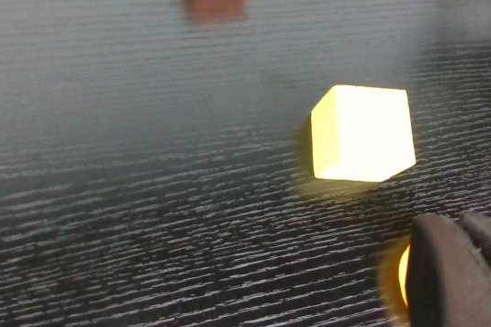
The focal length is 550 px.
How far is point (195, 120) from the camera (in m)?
0.279
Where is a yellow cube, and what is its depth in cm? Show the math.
Position in the image: (361, 123)
Edge pixels: (312, 133), (411, 133)
Apparent size = 411 − 312 = 99 px
Real size ≈ 4.9 cm
Depth = focal length × real size / apparent size = 550 × 4.9 / 99 = 27.2 cm
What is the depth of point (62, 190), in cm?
25.3
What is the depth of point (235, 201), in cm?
26.6
